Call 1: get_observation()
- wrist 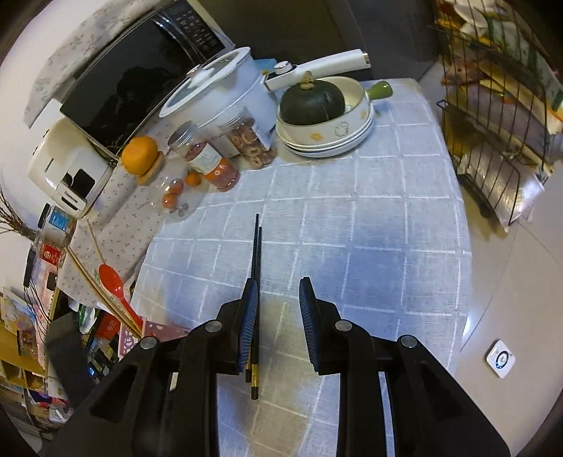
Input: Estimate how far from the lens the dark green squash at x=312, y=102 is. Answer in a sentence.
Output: From the lens, the dark green squash at x=312, y=102 is about 25.7 cm away.
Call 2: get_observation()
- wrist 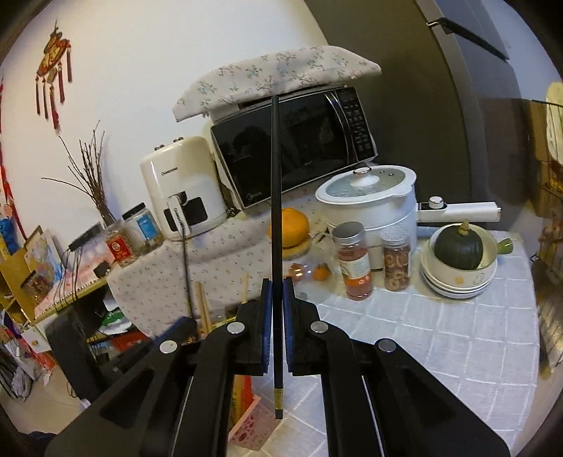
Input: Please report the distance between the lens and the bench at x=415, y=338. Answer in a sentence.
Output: Relative to the camera, the bench at x=415, y=338 sits at a depth of 26.3 cm.
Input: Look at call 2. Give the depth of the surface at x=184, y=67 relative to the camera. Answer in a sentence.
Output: The photo places the surface at x=184, y=67 at a depth of 64.2 cm.
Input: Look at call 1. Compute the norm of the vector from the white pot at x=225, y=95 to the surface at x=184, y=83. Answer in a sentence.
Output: The vector from the white pot at x=225, y=95 to the surface at x=184, y=83 has a length of 21.2 cm.
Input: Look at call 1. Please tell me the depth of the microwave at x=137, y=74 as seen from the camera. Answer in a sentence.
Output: The camera sees the microwave at x=137, y=74 at a depth of 35.0 cm.
